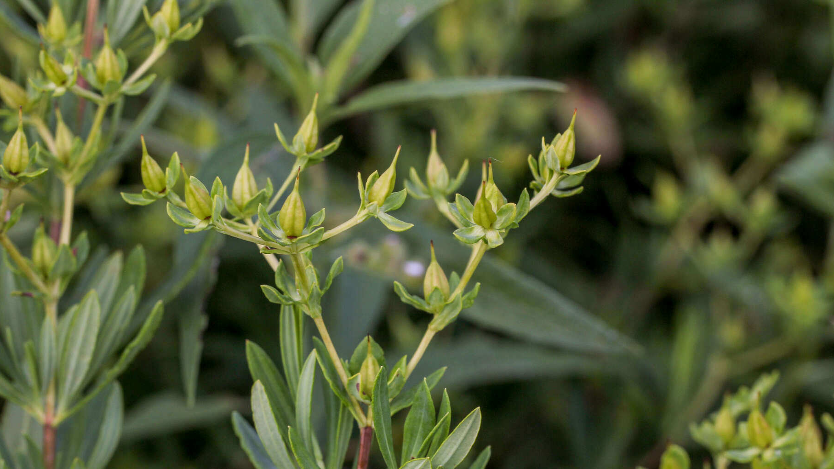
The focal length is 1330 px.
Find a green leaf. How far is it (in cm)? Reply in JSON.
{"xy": [438, 91], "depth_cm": 29.3}
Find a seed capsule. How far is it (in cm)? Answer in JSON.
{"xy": [244, 184], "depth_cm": 19.3}
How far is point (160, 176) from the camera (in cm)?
19.6
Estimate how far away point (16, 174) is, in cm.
20.4
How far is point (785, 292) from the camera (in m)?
0.388
